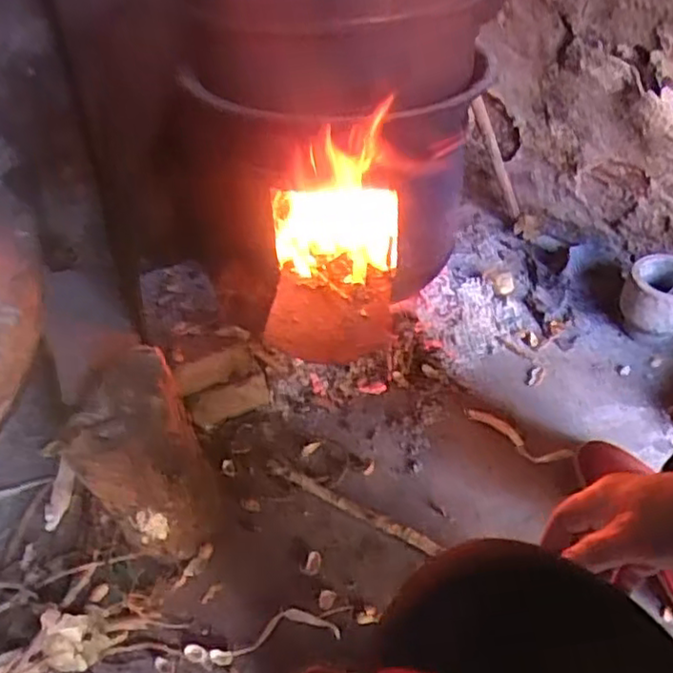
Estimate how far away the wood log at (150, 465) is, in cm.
74.0
